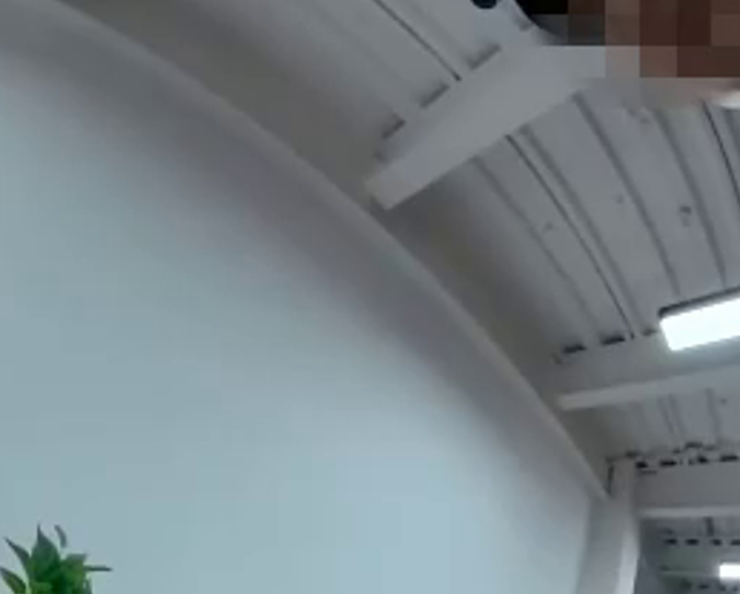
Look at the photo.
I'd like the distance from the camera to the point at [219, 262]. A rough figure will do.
1.4 metres
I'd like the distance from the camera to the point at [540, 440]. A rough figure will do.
2.4 metres
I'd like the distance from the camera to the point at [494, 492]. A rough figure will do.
2.0 metres
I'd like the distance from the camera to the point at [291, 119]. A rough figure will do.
1.7 metres
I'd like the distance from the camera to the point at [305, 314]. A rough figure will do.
1.6 metres
